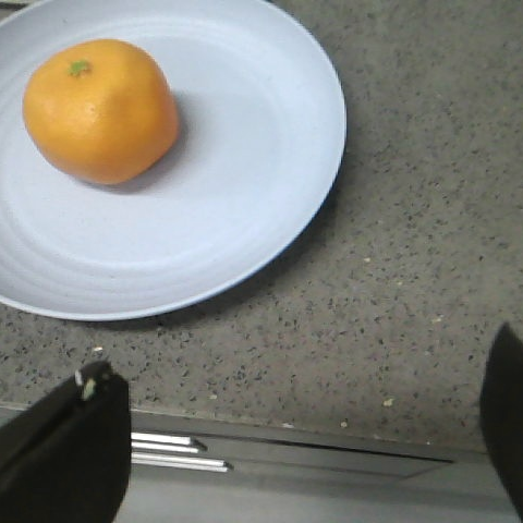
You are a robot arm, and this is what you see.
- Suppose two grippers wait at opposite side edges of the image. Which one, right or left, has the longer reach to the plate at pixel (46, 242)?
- right
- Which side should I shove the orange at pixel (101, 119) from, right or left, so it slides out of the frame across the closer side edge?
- right
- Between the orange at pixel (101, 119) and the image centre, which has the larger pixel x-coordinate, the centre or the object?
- the centre
